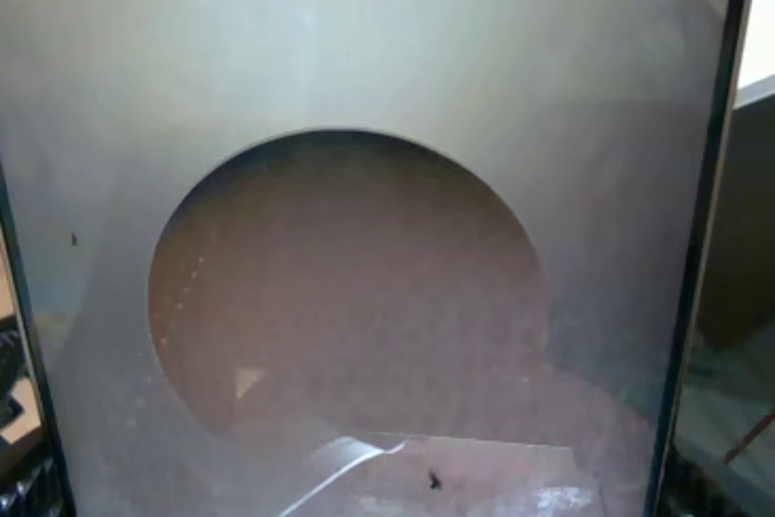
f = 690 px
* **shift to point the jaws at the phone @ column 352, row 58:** Left by 1 mm, up by 55 mm.
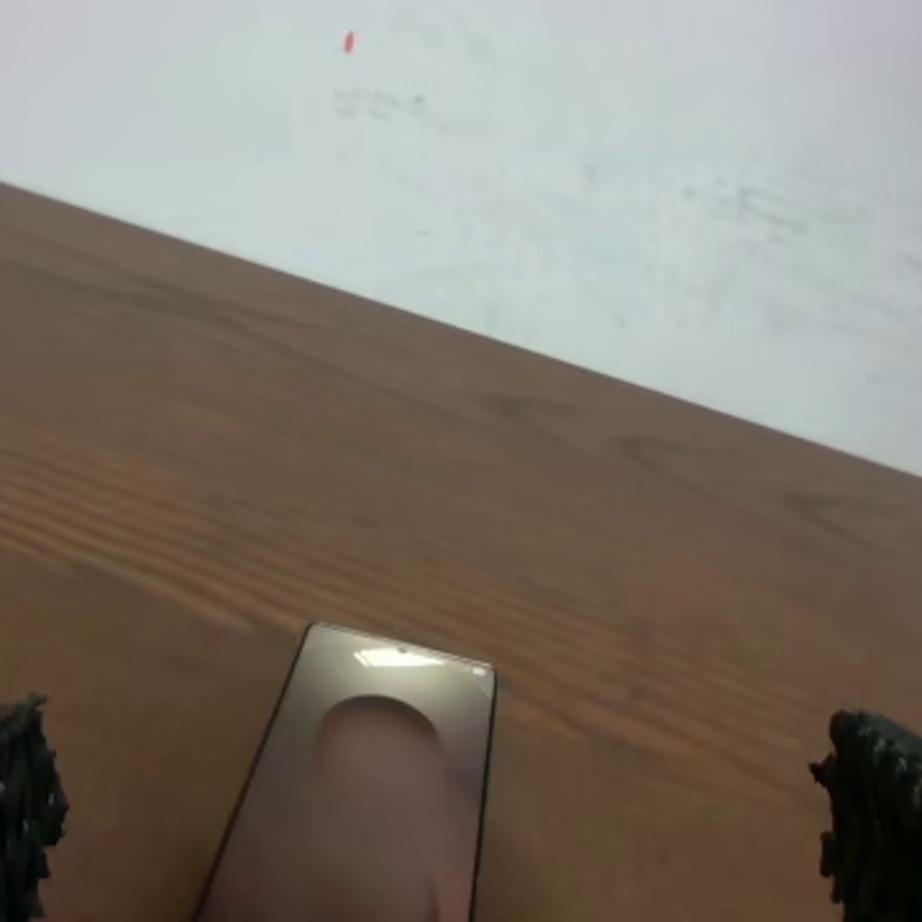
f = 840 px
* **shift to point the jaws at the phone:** Left by 33 mm, down by 150 mm.
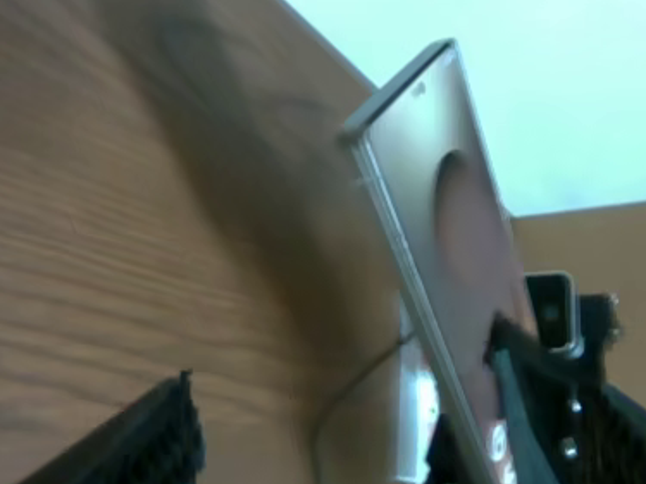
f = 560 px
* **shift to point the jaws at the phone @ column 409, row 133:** Right by 2 mm, up by 24 mm.
